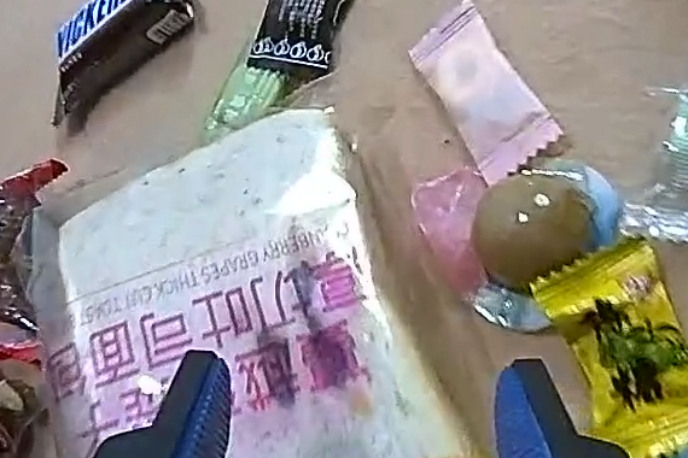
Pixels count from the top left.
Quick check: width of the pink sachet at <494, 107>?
approx. 0.020 m
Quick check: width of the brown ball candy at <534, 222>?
approx. 0.027 m
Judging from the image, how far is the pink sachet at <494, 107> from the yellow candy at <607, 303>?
approx. 0.057 m
